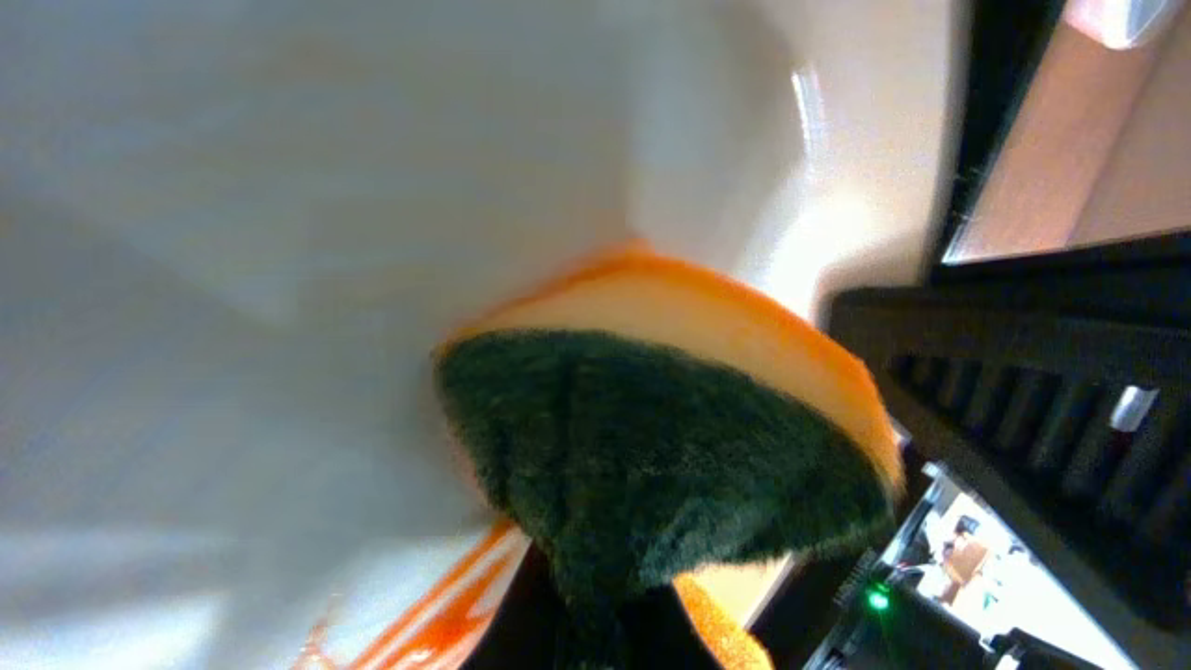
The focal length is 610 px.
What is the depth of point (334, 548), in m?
0.08
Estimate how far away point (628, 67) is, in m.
0.08
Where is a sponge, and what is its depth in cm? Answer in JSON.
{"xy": [672, 428], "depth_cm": 7.4}
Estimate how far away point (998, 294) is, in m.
0.09
